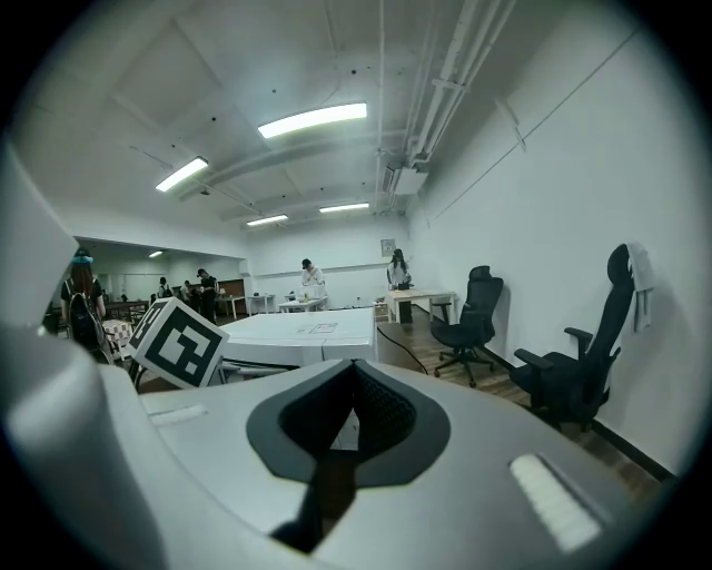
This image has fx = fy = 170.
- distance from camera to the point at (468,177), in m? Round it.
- Estimated at 1.8 metres.
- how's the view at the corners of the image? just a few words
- black, from the fisheye lens
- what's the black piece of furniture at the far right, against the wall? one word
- chair
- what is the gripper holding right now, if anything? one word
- nothing
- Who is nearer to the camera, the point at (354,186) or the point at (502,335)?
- The point at (502,335) is closer to the camera.
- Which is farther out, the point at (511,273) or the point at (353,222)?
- That would be the point at (353,222).
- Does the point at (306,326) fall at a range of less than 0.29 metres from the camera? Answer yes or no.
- No
